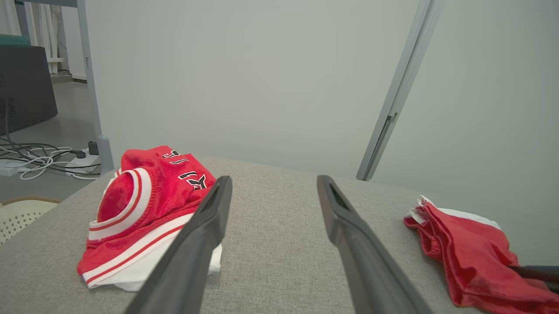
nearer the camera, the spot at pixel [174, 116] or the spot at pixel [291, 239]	the spot at pixel [291, 239]
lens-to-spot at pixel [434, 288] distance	24 cm
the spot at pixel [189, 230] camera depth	7 cm
